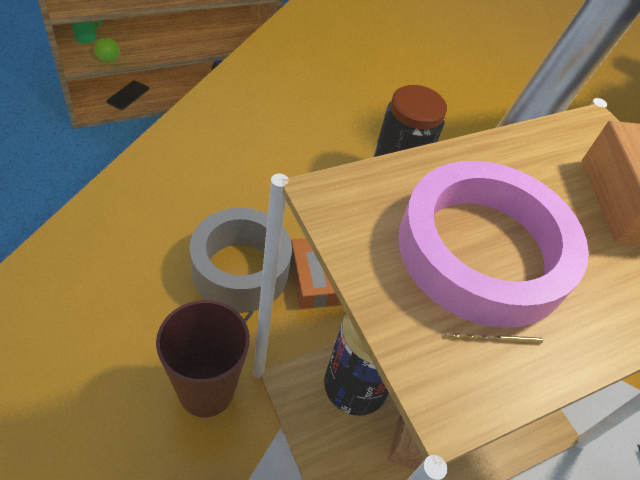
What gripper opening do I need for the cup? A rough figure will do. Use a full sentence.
For the cup, the width is 7 centimeters.
